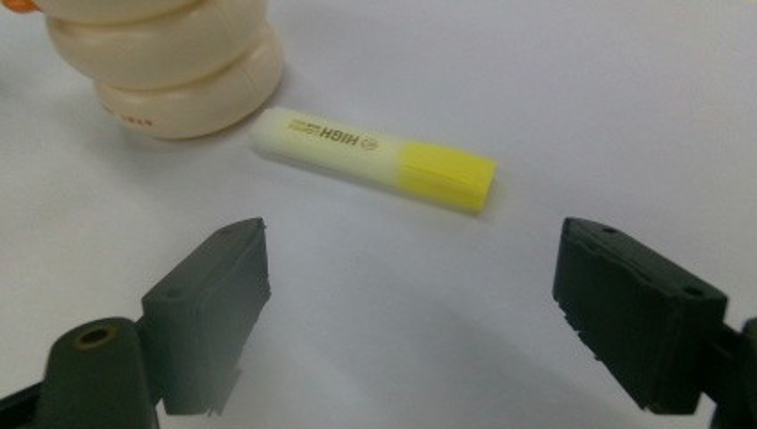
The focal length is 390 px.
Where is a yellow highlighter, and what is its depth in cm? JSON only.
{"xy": [434, 172], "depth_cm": 16.6}
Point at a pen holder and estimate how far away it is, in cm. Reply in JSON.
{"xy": [179, 58], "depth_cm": 17.0}
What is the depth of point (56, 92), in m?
0.25
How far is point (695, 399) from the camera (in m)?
0.07
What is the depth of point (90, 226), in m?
0.18
